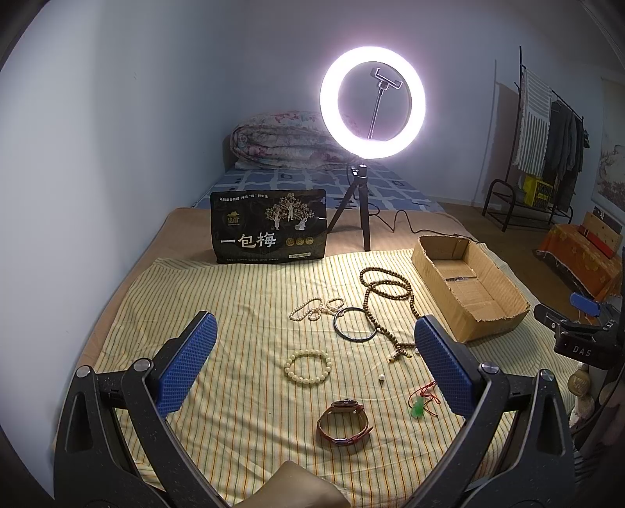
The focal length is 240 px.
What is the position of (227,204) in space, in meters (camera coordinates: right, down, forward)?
(-0.167, -0.083, 0.445)

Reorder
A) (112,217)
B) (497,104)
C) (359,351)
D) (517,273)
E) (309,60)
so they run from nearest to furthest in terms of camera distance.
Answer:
(359,351), (112,217), (517,273), (309,60), (497,104)

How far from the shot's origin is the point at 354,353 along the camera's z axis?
31.7 centimetres

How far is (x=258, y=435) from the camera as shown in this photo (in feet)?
0.678

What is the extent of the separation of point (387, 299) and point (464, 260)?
273 mm

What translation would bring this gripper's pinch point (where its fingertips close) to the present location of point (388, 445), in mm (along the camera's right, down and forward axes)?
(88, 195, 67)

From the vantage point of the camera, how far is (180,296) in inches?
14.88

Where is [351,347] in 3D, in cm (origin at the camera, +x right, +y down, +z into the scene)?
(5.6, 14.6, 32.6)

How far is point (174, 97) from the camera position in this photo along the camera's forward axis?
549mm

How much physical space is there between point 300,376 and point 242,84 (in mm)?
1661

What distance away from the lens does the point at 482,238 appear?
1.415m

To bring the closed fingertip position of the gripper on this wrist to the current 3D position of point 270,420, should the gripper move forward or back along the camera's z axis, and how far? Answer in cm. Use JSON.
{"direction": "forward", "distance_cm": 9.8}

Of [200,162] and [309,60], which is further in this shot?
[309,60]

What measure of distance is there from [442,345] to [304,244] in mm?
421

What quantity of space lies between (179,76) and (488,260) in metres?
1.007

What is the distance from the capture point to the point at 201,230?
1.939 ft

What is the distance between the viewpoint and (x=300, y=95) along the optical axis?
138.7 cm

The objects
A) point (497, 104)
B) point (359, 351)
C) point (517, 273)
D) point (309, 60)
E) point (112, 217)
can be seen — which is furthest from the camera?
point (497, 104)

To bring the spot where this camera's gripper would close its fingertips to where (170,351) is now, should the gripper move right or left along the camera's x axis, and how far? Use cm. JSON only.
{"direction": "left", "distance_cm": 5.2}

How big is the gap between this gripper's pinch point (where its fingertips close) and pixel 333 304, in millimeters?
282

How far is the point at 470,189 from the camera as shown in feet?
6.275

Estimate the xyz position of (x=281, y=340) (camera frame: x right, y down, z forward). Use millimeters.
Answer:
(-46, 137, 331)

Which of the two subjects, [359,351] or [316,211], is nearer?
[359,351]

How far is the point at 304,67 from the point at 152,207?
4.531 feet

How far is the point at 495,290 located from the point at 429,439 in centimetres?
35.4

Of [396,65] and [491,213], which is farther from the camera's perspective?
[491,213]

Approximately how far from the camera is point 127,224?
422mm
